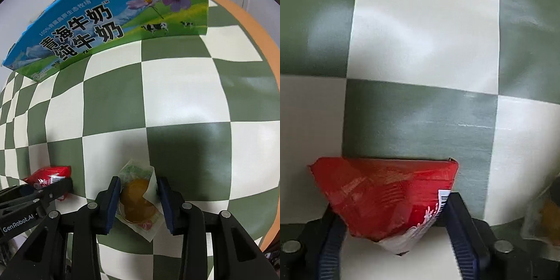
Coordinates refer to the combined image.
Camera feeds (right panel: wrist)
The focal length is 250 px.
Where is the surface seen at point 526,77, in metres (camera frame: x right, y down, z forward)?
(0.068, -0.038, 0.146)

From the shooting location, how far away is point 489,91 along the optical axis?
14.1 cm

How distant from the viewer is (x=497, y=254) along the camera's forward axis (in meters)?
0.075

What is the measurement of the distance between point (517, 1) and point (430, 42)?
72 millimetres

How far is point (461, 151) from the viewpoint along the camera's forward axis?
14.0 centimetres

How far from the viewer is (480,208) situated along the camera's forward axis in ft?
0.487

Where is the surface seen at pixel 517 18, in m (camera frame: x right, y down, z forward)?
(0.065, -0.077, 0.140)

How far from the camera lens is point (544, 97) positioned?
152 millimetres

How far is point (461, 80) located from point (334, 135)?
0.245 feet

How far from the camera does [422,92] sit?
0.130 metres

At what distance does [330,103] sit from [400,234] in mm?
70

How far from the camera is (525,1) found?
0.141 metres

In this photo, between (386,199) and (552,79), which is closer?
(386,199)

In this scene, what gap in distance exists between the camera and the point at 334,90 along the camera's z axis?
0.381 ft

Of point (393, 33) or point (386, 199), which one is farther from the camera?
point (393, 33)

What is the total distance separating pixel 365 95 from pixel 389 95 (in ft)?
0.039
